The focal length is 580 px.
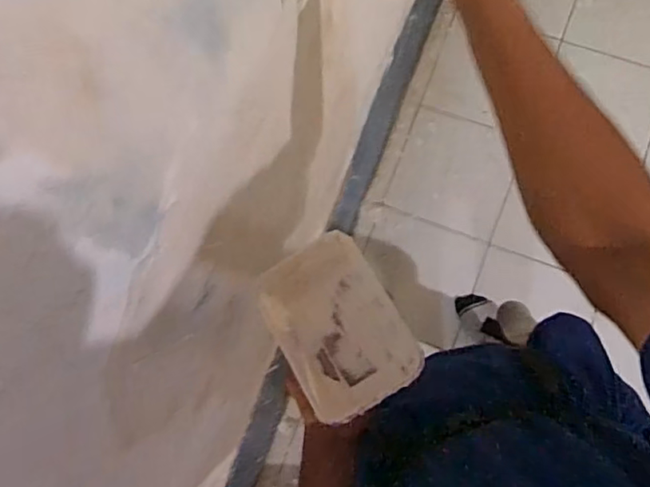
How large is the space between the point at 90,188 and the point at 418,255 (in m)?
1.29

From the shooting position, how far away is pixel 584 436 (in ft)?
1.77

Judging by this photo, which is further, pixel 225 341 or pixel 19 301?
pixel 225 341

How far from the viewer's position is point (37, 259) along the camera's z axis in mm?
312

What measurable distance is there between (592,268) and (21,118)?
355 mm

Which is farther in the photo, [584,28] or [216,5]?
[584,28]

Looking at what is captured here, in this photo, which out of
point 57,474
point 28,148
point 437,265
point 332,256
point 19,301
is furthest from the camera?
point 437,265

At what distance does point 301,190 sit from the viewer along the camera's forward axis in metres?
0.80

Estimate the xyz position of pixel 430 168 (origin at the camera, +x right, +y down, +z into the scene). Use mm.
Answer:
(290, -207, 1578)

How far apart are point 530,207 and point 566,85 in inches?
3.45

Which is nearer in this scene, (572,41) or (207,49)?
(207,49)

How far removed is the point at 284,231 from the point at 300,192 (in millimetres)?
58

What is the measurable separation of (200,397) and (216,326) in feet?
0.39

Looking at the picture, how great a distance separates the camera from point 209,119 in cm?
45.0

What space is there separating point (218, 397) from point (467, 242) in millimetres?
926

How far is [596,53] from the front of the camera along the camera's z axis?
1.61 m

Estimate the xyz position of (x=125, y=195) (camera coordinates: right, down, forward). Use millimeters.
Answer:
(-129, -31, 376)

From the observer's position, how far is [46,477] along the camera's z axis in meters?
0.42

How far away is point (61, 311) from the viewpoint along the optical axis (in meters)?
0.36

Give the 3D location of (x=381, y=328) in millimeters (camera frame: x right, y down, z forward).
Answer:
(60, 90, 615)

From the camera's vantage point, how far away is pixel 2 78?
24.1 cm

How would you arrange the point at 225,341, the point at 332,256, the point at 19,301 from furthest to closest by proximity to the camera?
the point at 225,341 > the point at 332,256 > the point at 19,301

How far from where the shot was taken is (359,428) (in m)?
0.62
